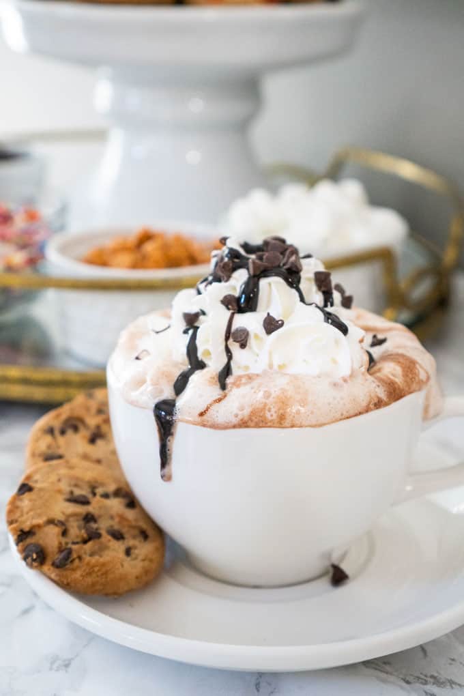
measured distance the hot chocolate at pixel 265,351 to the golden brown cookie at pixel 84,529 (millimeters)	88
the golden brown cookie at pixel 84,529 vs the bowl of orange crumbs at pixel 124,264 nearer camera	golden brown cookie
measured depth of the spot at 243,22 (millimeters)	704
